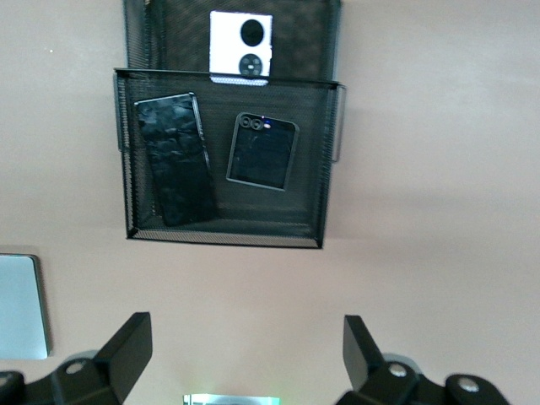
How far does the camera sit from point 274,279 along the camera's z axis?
0.59 meters

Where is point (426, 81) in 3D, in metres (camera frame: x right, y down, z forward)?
(0.240, -0.191, 0.504)

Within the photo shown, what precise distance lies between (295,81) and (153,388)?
2.115 ft

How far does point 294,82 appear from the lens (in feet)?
1.21

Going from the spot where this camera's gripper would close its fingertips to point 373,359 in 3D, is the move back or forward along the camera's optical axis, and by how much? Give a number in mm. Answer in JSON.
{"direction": "back", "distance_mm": 50}

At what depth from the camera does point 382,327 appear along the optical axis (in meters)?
0.62

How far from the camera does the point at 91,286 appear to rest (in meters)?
0.59

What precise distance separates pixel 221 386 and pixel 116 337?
0.62 metres

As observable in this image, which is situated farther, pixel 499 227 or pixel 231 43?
pixel 499 227

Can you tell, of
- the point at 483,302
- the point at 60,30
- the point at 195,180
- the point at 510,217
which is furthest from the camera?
the point at 483,302

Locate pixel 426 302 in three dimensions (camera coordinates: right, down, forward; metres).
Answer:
(0.288, 0.184, 0.606)

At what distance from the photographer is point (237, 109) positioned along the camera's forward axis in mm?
396

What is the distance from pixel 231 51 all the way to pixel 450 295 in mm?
562

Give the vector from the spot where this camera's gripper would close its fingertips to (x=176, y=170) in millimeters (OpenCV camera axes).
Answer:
(-108, -101, 242)

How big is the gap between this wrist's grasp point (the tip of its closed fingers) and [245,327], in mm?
487

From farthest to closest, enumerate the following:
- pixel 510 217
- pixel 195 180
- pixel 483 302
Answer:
pixel 483 302, pixel 510 217, pixel 195 180

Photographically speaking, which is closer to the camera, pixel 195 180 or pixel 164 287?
pixel 195 180

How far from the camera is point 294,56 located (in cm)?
49.1

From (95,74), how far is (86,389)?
1.705ft

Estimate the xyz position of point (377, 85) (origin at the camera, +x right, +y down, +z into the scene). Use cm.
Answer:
(16.4, -18.4, 50.5)

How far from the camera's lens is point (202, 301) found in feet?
1.97

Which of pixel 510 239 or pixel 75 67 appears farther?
pixel 510 239

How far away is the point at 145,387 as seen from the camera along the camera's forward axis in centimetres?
65.3

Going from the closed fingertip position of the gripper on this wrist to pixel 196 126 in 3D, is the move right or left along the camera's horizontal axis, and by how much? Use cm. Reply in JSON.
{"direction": "left", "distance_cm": 8.1}

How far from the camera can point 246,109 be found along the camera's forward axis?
397 millimetres

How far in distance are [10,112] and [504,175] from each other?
0.81 m

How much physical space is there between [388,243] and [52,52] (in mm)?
619
